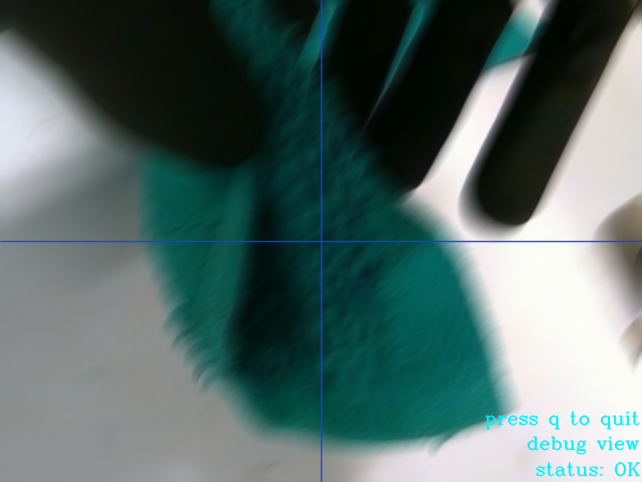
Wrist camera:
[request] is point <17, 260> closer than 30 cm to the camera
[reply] yep
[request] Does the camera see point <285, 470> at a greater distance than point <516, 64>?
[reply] nope
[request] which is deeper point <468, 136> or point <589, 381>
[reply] point <468, 136>
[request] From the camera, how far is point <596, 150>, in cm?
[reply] 34.6 cm
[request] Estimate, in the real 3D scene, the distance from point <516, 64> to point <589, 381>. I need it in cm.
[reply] 18.8 cm
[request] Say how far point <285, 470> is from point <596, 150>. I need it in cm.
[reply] 27.7 cm
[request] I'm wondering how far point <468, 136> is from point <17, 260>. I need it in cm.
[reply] 20.0 cm
